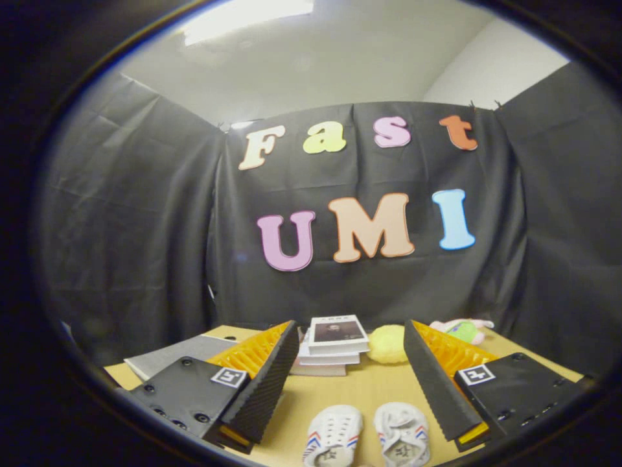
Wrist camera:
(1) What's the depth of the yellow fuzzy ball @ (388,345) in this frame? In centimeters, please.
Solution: 46.1 centimeters
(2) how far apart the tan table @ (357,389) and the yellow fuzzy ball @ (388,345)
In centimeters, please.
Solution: 16.5 centimeters
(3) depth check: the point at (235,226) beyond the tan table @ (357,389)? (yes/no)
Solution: yes
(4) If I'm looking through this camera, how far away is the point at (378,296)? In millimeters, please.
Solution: 888 millimeters
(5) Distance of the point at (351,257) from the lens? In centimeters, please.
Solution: 95.4 centimeters
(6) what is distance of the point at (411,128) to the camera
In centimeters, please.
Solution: 98.4 centimeters
